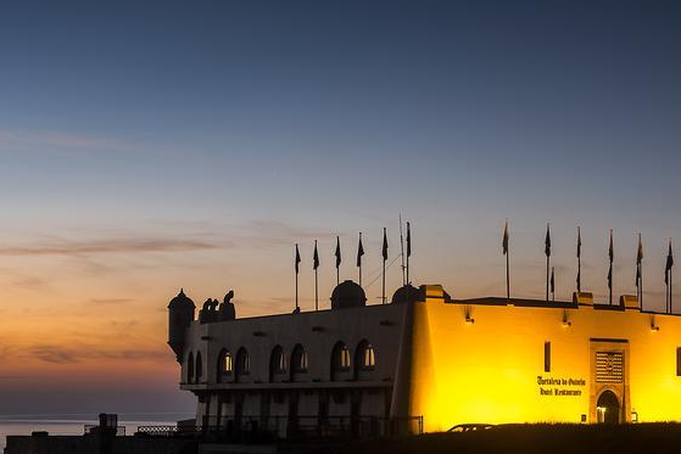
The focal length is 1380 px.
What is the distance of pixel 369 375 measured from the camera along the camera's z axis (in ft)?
239

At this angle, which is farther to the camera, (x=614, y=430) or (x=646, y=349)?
(x=646, y=349)

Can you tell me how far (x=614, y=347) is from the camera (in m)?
74.0

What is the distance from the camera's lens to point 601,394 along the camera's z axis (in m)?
74.0

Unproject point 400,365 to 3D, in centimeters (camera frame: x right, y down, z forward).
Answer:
(303, 705, 6987)

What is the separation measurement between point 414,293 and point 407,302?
143 inches

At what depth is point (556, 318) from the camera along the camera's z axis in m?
72.9

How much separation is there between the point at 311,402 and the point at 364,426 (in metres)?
7.47

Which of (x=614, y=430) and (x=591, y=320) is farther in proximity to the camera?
(x=591, y=320)

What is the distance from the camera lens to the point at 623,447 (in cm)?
5167

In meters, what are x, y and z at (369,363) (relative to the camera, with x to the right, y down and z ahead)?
(1.56, 7.30, 73.51)

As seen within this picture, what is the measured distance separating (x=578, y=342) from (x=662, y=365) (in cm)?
586

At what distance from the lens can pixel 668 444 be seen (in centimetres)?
5116

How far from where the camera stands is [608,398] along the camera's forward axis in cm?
7403

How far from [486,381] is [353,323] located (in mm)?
7985

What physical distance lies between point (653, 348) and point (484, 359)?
34.7 ft

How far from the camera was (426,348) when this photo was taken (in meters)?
70.0

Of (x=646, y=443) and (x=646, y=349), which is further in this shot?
(x=646, y=349)

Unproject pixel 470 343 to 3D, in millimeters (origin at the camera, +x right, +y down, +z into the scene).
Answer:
(6734, 6048, 71244)

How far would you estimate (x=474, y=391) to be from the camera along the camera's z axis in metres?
71.0

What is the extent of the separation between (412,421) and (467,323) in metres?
5.95
